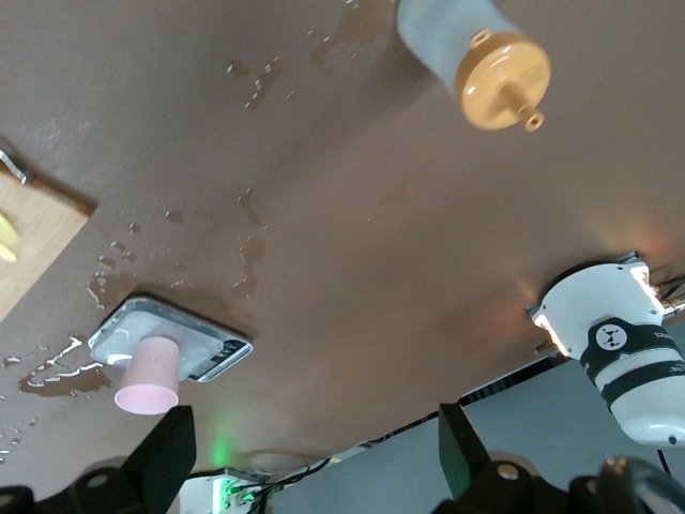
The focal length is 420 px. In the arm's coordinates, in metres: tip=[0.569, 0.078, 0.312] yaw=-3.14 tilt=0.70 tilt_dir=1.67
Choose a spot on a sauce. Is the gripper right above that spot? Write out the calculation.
Sauce: at (470, 45)
Spot straight below the gripper: (300, 75)
Offset right in the image ≈ 0.105 m
Offset up in the image ≈ 0.068 m
Image right, in the arm's axes = (cos(yaw), sin(yaw)) = (cos(-3.14), sin(-3.14)) = (-1.000, -0.002)
Image up, in the arm's axes = (-sin(yaw), cos(yaw)) = (0.002, -1.000)
Move = offset right * image right + offset up * image up = 0.105 * (-1.000, -0.002) + 0.068 * (0.002, -1.000) = (-0.105, -0.068) m
Target = tip + move = (0.569, 0.078) + (-0.105, -0.068) = (0.464, 0.010) m
Length of the move = sqrt((-0.105)^2 + (-0.068)^2) = 0.125 m
Lined up (within 0.02 m)? 0.125 >= 0.02, so no
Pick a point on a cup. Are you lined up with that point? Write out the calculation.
Cup: at (150, 375)
Spot straight below the gripper: (300, 75)
Offset right in the image ≈ -0.218 m
Offset up in the image ≈ -0.319 m
Image right, in the arm's axes = (cos(yaw), sin(yaw)) = (cos(-3.14), sin(-3.14)) = (-1.000, -0.002)
Image up, in the arm's axes = (-sin(yaw), cos(yaw)) = (0.002, -1.000)
Move = offset right * image right + offset up * image up = -0.218 * (-1.000, -0.002) + (-0.319) * (0.002, -1.000) = (0.217, 0.319) m
Target = tip + move = (0.569, 0.078) + (0.217, 0.319) = (0.786, 0.397) m
Length of the move = sqrt(0.217^2 + 0.319^2) = 0.386 m
Lined up (within 0.02 m)? 0.386 >= 0.02, so no
